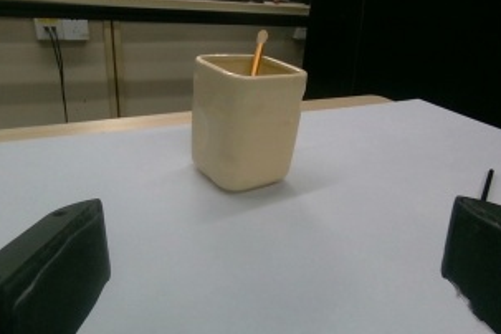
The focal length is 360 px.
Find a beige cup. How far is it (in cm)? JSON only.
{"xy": [245, 118], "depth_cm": 29.4}
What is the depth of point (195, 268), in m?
0.25
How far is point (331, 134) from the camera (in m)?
0.49
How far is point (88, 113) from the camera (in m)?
1.44
